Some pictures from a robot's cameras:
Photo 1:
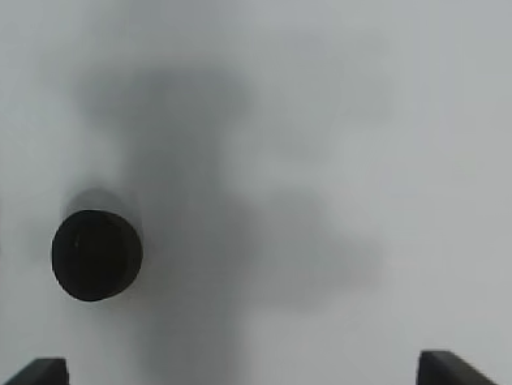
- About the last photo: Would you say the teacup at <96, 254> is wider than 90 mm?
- no
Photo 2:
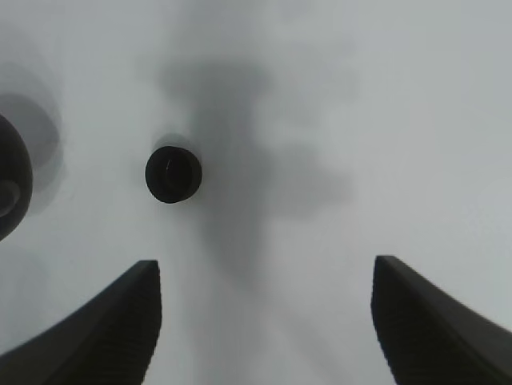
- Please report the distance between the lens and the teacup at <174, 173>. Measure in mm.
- 317 mm
